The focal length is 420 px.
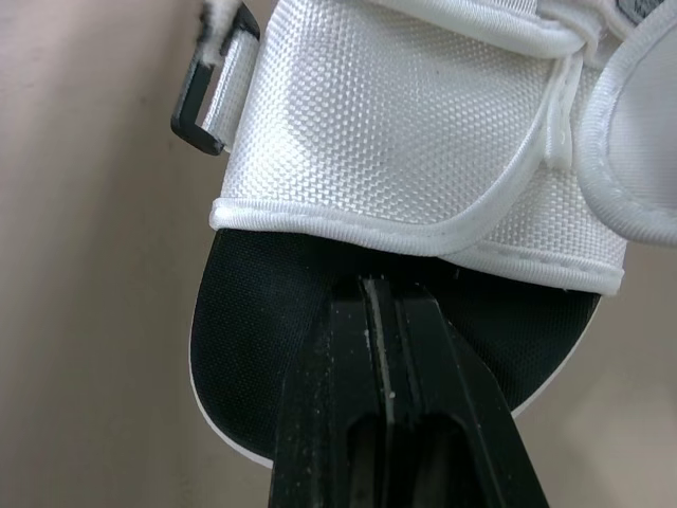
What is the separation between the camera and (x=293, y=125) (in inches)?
3.35

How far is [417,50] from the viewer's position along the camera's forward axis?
0.291 ft

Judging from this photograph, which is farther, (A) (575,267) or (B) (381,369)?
(A) (575,267)

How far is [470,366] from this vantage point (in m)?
0.063

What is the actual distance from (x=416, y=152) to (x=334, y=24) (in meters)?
0.032

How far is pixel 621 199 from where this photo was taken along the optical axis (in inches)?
3.16

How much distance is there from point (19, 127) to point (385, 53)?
13.7 centimetres

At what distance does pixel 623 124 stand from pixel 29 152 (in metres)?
0.174

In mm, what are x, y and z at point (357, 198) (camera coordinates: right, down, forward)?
(3, -11, 82)

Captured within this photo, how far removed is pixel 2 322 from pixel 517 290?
0.450 feet

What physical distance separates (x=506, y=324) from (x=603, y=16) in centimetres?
7.1

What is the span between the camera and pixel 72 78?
15.2 centimetres

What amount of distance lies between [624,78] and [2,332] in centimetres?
16.3

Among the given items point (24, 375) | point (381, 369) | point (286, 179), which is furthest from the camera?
point (24, 375)

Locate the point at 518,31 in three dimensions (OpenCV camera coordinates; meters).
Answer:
(0.038, -0.048, 0.088)

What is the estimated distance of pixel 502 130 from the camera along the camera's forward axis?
0.088 metres

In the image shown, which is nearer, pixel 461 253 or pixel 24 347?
pixel 461 253

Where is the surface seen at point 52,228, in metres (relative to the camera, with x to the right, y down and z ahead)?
(-0.090, -0.009, 0.127)

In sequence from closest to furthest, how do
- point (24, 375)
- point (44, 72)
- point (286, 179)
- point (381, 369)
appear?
point (381, 369) → point (286, 179) → point (24, 375) → point (44, 72)

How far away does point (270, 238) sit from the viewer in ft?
0.319

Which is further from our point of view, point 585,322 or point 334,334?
point 585,322

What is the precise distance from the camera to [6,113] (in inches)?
5.85

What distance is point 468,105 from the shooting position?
0.289 ft
